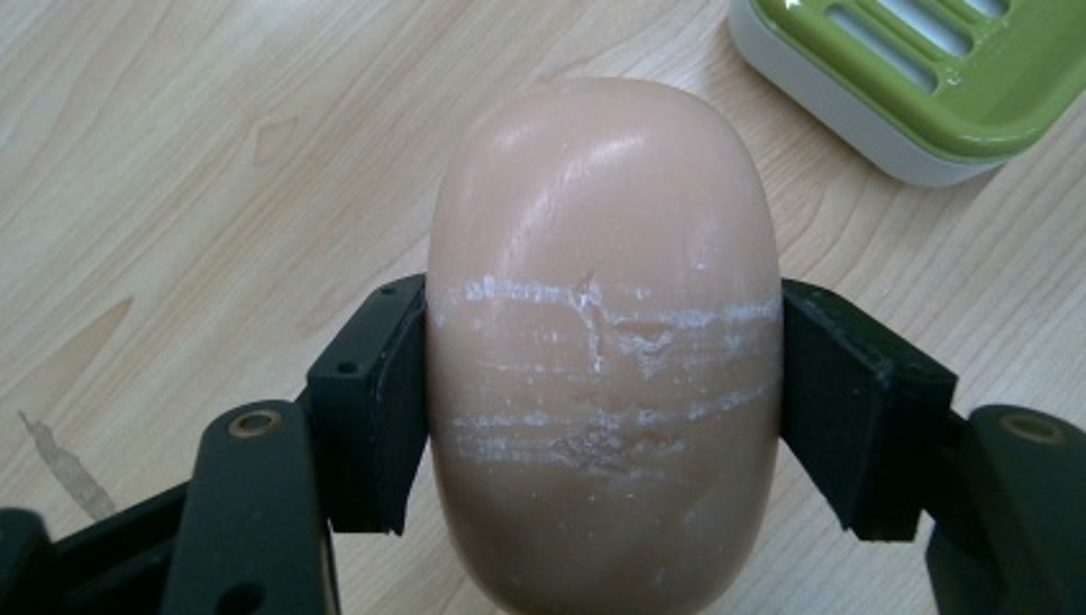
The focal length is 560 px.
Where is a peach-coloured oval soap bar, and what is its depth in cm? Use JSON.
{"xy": [605, 278], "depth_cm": 7.6}
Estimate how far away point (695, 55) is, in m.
0.190
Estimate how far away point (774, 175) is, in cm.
18.2
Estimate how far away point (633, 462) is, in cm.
7.4
